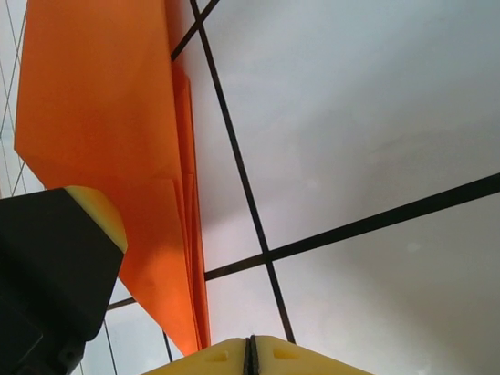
How far in front of the end effector tip, along its axis, is the orange paper at pixel x=117, y=70?
0.121 metres.

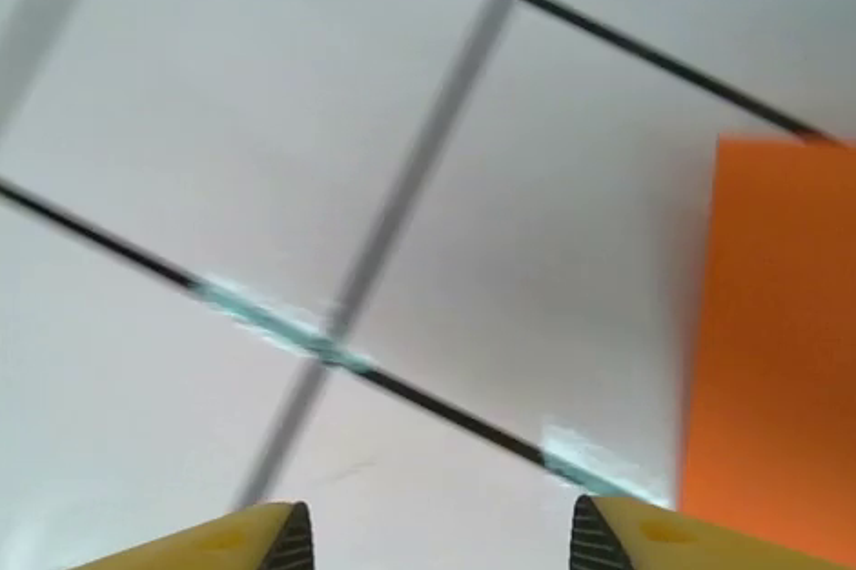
How far in front of the end effector tip, along its axis, is the orange paper at pixel x=851, y=423?
0.069 metres.

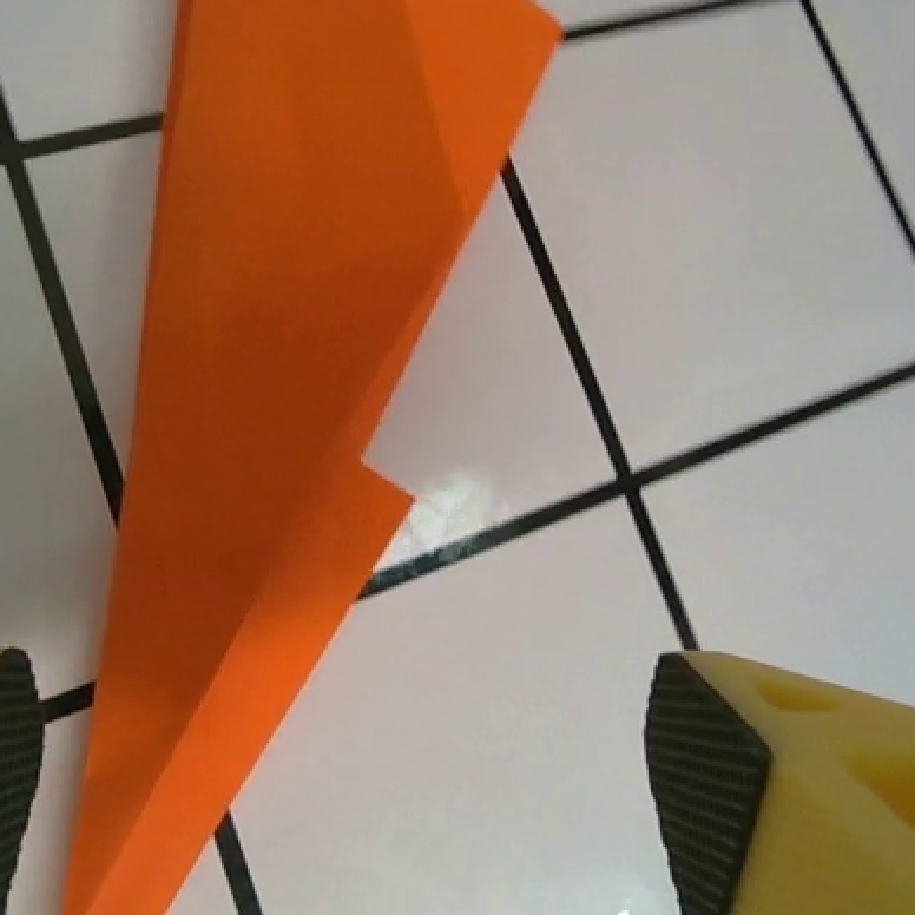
How far in front of the end effector tip, along its axis, is the orange paper at pixel x=359, y=71?
0.105 metres.

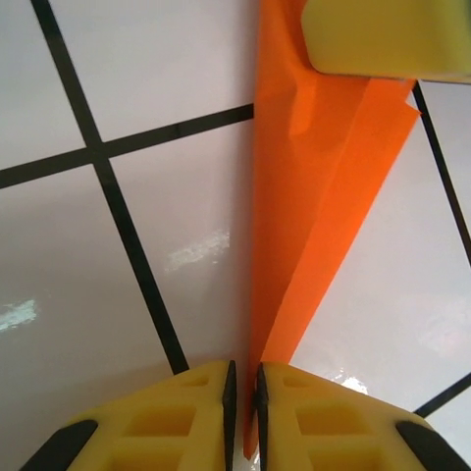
How far in front of the end effector tip, along its axis, is the orange paper at pixel x=332, y=132?
0.034 metres.

